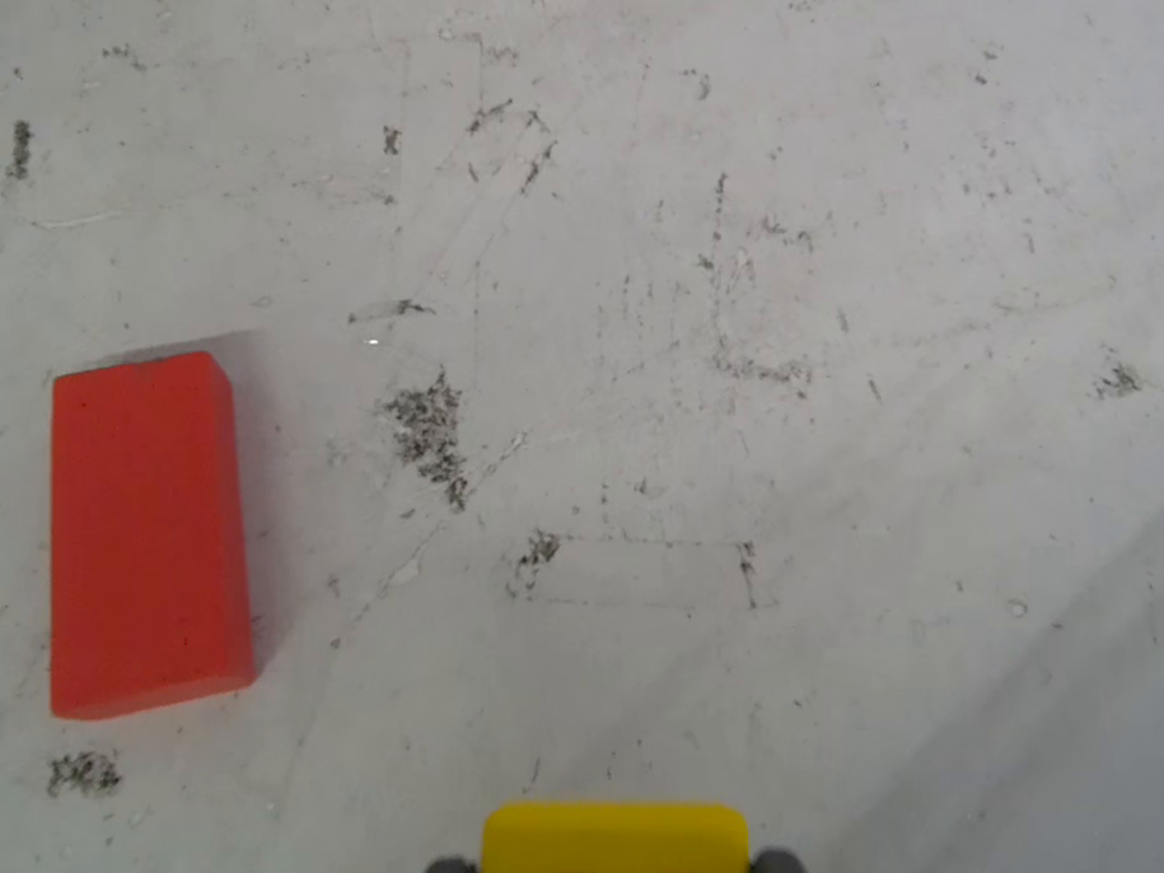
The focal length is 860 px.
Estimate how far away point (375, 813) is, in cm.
15.5
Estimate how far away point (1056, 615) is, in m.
0.18
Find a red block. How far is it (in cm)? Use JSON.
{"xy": [150, 542], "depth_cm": 15.4}
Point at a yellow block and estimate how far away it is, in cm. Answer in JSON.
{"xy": [616, 844], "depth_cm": 9.0}
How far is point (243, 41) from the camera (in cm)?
21.4
